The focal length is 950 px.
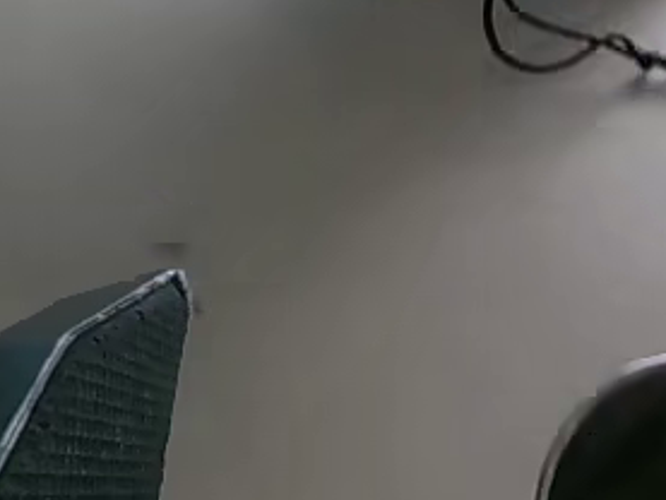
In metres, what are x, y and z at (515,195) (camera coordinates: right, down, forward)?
(0.049, -0.014, 0.248)

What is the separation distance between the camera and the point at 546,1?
12.00 inches

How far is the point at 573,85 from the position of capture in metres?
0.280

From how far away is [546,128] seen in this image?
267 mm

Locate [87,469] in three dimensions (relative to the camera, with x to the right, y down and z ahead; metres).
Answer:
(-0.019, 0.017, 0.076)

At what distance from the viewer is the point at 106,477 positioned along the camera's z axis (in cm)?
8.0

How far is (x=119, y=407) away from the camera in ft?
0.273

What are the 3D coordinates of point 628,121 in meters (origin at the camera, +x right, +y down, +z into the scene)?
(0.087, -0.038, 0.273)

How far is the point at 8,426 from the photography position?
0.068 m

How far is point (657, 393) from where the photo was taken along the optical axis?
149 mm

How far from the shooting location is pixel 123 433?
8.4 centimetres

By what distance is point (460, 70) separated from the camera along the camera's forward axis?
10.89 inches
